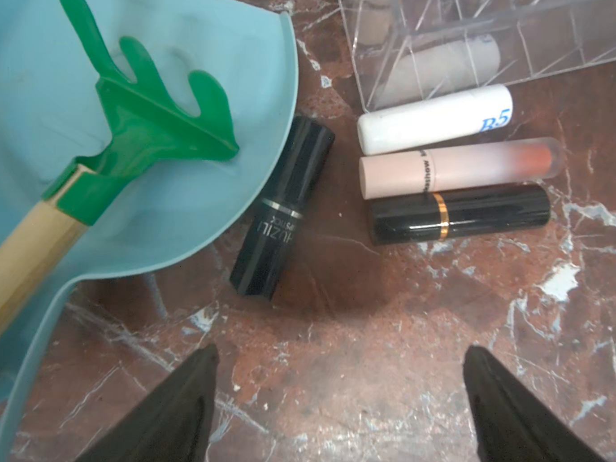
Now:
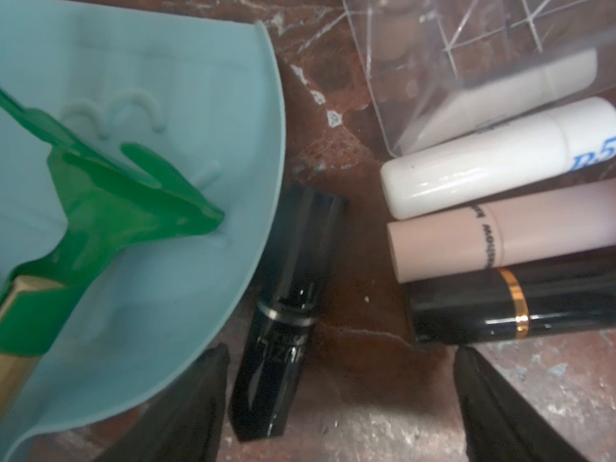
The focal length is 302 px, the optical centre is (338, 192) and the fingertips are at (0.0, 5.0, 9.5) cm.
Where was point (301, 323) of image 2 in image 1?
[293, 215]
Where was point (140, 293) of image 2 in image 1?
[159, 202]
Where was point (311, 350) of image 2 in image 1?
[296, 247]
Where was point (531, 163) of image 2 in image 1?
[457, 122]
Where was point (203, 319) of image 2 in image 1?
[210, 224]
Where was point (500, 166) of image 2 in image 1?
[437, 123]
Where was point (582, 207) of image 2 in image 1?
[486, 155]
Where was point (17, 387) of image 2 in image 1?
[70, 244]
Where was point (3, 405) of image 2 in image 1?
[59, 256]
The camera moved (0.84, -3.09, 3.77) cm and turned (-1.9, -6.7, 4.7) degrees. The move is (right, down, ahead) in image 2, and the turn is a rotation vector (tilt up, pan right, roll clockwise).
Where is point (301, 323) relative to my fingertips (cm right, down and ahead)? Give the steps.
In image 1: (293, 215)
Lens distortion: small
Corrected for the turn = (293, 215) rotated by (1.9, 6.7, -4.7) degrees = (330, 207)
Parallax in y = 207 - 323 = -116 px
Pixels from centre = 207 - 192 = 15 px
Depth = (focal length * move down - pixels from centre * move ahead) / parallax = (302 * (-3.09) - 15 * 3.77) / (-116) = (-933.18 - 56.55) / (-116) = -989.73 / (-116) = 8.5 cm
Right of the camera ≈ -1.0 cm
Down from the camera ≈ 3.5 cm
Offset = (right, down, depth) - fingertips = (-1.0, 3.5, 8.5) - (0.0, 5.0, 9.5) = (-1.0, -1.5, -1.0) cm
If I closed now, would that point be between the fingertips? no
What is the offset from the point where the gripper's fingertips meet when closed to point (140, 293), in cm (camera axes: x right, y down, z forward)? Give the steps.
In image 1: (159, 202)
Lens distortion: small
Corrected for the turn = (159, 202) rotated by (1.9, 6.7, -4.7) degrees = (205, 204)
Parallax in y = 204 - 293 = -89 px
Pixels from centre = 204 - 192 = 12 px
Depth = (focal length * move down - pixels from centre * move ahead) / parallax = (302 * (-3.09) - 12 * 3.77) / (-89) = (-933.18 - 45.24) / (-89) = -978.42 / (-89) = 11.0 cm
Right of the camera ≈ -7.2 cm
Down from the camera ≈ 3.4 cm
Offset = (right, down, depth) - fingertips = (-7.2, 3.4, 11.0) - (0.0, 5.0, 9.5) = (-7.2, -1.6, 1.5) cm
If I closed now, would that point be between the fingertips? no
